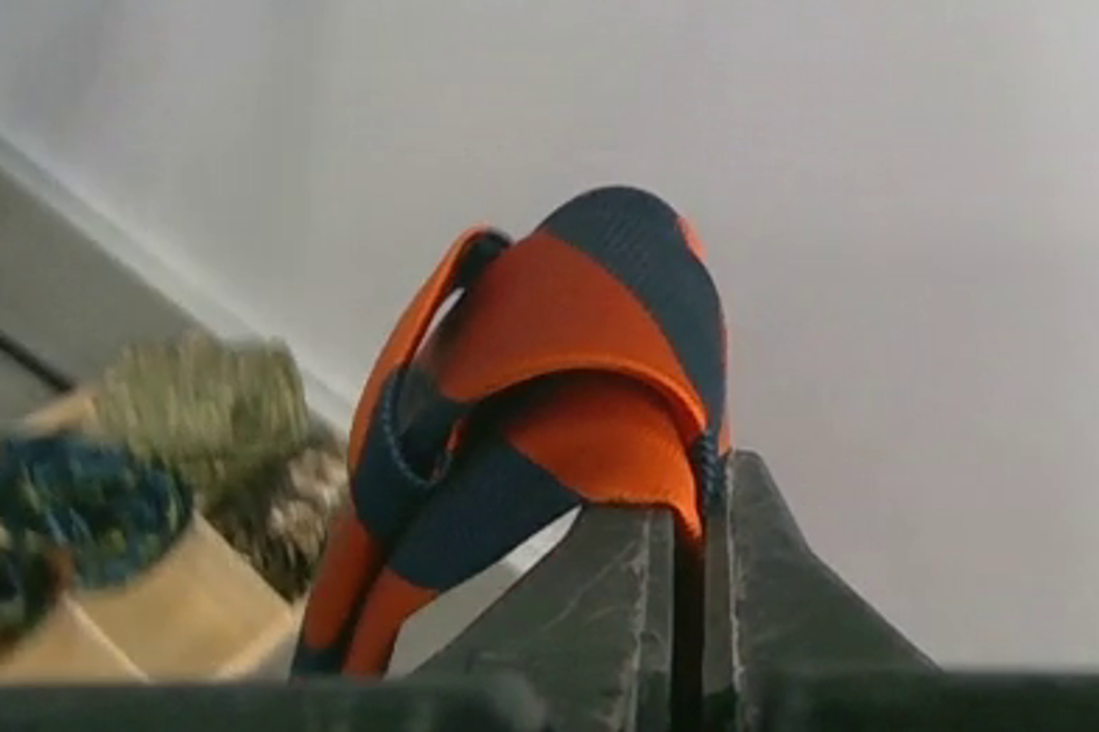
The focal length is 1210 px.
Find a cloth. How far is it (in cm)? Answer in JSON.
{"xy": [74, 495], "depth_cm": 54.6}
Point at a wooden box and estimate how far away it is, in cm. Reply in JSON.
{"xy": [191, 621], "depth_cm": 58.2}
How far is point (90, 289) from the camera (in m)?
0.707
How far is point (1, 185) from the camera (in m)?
0.714
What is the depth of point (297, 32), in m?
0.651
